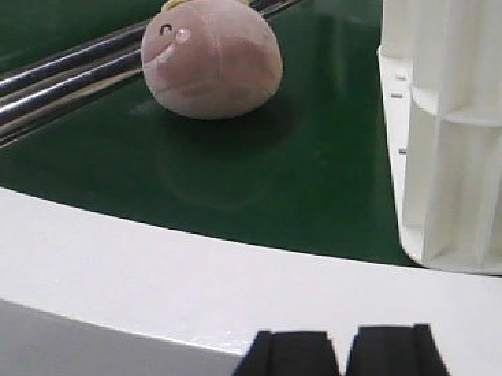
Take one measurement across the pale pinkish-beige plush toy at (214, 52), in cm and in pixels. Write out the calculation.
Real size ≈ 8.6 cm
Edge pixels: (142, 67), (276, 41)
Apparent size = √((276 - 142)² + (67 - 41)²) = 136 px
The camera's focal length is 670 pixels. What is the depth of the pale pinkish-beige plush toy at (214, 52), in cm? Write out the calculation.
Depth = focal length × real size / apparent size = 670 × 8.6 / 136 = 42.4 cm
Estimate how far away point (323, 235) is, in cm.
34.2
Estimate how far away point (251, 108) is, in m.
0.443
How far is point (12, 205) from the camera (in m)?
0.312
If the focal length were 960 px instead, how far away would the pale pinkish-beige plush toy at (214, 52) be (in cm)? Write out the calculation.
Depth = focal length × real size / apparent size = 960 × 8.6 / 136 = 60.7 cm
